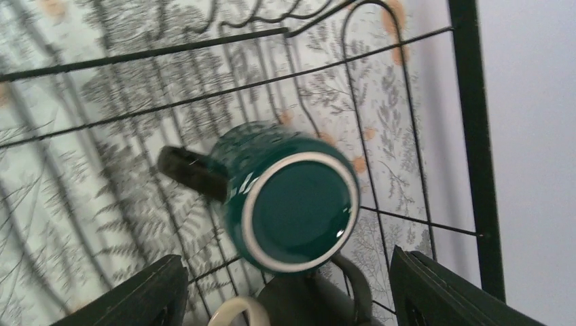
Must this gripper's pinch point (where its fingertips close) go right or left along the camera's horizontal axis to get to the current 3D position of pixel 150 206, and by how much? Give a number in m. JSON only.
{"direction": "left", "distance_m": 0.111}

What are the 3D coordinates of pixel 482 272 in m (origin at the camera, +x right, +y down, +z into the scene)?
(0.133, 0.073, 0.199)

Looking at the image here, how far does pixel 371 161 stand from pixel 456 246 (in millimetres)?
169

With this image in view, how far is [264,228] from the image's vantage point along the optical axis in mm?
154

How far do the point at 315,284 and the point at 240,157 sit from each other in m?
0.133

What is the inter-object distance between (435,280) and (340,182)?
0.097m

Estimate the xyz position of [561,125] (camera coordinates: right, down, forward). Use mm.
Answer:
(239, -35, 254)

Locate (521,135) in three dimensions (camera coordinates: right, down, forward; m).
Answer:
(0.227, -0.029, 0.282)

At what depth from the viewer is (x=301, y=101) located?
284 millimetres

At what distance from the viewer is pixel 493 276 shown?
0.193 meters

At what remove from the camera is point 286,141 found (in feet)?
0.519

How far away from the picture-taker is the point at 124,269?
0.729 ft

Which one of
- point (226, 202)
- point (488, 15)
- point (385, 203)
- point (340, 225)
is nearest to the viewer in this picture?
point (226, 202)

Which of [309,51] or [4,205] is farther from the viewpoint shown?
[309,51]

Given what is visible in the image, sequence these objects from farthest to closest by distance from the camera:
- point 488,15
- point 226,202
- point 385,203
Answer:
point 385,203
point 488,15
point 226,202

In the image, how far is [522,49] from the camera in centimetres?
26.5

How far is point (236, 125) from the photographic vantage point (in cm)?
25.5

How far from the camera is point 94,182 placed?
0.681ft

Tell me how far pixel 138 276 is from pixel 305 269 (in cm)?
11.2

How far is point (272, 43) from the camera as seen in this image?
0.264 m

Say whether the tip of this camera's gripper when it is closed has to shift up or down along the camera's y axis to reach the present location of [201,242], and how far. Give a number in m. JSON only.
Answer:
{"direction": "down", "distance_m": 0.032}

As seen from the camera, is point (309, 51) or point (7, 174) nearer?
point (7, 174)

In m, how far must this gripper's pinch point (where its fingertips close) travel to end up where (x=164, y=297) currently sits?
0.040

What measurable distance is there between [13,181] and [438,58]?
403mm

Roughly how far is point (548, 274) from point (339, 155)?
286 mm

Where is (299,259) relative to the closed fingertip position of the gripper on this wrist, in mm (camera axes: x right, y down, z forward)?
(4, 20, 71)
